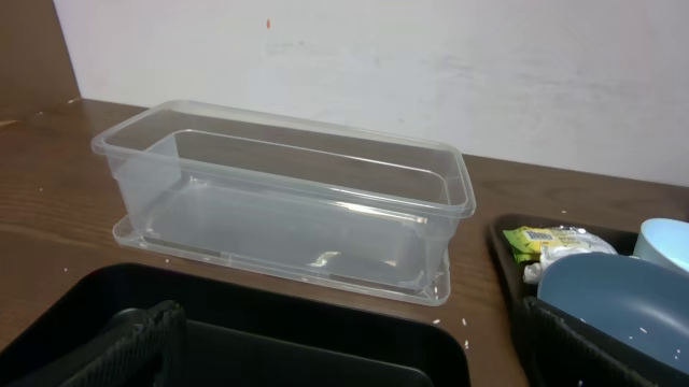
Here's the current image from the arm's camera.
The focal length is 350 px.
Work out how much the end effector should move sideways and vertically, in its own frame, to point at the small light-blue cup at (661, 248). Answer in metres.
Go 0.311 m to the right and 0.127 m down.
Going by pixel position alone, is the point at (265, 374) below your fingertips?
Yes.
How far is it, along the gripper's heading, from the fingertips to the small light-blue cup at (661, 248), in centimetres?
Around 21.3 cm forward.
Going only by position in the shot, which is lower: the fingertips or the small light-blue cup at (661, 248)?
In the shot, the fingertips appear lower than the small light-blue cup at (661, 248).
